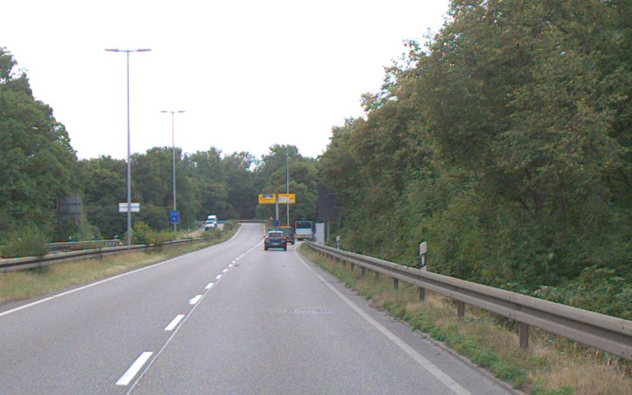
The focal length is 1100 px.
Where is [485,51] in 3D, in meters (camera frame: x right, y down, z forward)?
(4.26, -3.50, 27.89)

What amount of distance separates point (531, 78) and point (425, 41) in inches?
110

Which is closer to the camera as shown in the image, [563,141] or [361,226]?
[563,141]

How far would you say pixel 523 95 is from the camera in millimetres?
26056

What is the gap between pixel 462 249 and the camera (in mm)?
35698

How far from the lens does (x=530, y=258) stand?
91.4 feet

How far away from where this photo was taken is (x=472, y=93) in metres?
27.1

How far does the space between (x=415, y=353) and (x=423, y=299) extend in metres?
7.07

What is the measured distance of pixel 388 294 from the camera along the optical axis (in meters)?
23.3

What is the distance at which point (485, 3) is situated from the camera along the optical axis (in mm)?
29127

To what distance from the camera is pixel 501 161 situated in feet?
87.8

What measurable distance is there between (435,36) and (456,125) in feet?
7.29

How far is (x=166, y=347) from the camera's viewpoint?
14.4 meters

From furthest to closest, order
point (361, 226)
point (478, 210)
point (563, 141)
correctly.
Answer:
point (361, 226)
point (478, 210)
point (563, 141)

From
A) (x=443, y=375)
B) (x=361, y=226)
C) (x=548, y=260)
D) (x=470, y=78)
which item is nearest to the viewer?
(x=443, y=375)

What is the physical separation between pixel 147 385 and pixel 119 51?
46031 mm

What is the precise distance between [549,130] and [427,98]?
3.49 meters

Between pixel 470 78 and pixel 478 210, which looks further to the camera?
pixel 478 210

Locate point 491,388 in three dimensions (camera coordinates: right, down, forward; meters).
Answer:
(1.73, 1.80, 10.89)

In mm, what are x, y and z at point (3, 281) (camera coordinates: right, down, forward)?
(-7378, 1882, 25527)

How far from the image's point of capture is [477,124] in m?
27.5

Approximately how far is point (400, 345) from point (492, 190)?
14551 millimetres

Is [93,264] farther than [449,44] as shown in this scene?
Yes
